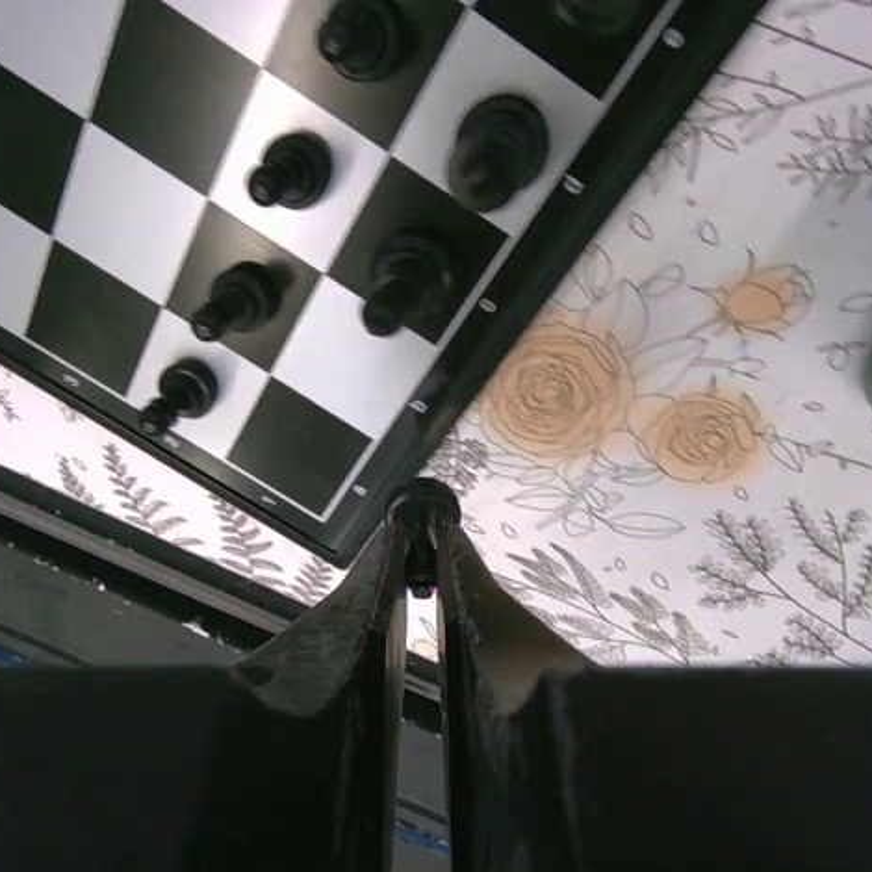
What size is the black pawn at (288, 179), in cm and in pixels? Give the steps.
Actual size ≈ 1.5 cm
Edge pixels: (287, 206), (292, 134)
Size in pixels = √((292 - 287)² + (206 - 134)²) = 72 px
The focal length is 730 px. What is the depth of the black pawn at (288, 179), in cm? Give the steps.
Depth = focal length · actual size / size in pixels = 730 · 1.5 / 72 = 15.2 cm
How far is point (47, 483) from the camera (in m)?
0.241
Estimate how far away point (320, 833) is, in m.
0.061
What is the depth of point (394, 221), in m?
0.162
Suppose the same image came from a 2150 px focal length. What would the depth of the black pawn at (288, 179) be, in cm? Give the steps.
Depth = focal length · actual size / size in pixels = 2150 · 1.5 / 72 = 44.8 cm
